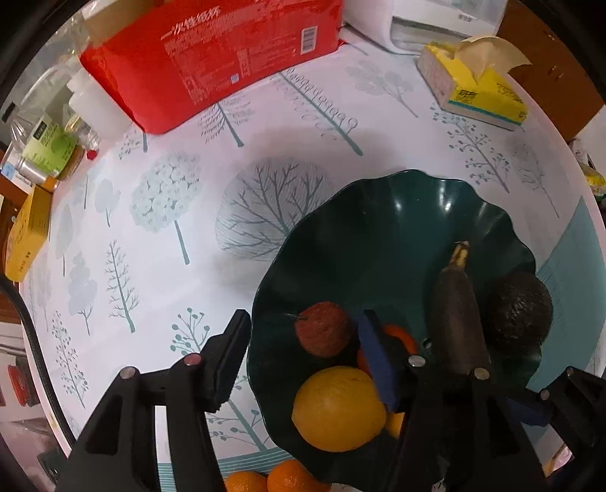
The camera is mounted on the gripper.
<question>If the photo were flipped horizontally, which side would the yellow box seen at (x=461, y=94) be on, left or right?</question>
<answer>left</answer>
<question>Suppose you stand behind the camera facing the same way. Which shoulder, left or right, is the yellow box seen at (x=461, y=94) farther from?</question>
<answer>left</answer>
